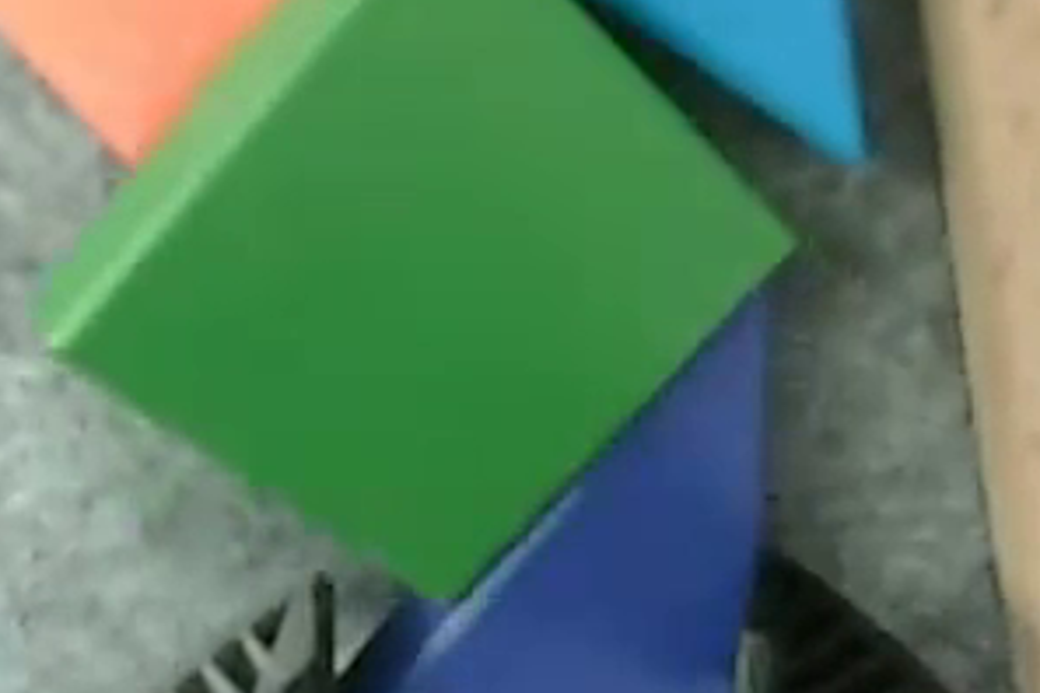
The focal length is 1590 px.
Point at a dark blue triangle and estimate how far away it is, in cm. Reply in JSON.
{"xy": [593, 677], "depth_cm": 11.5}
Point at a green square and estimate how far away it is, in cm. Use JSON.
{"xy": [421, 278], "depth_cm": 9.6}
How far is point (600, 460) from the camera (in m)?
0.11
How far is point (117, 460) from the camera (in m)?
0.11
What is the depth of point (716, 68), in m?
0.10
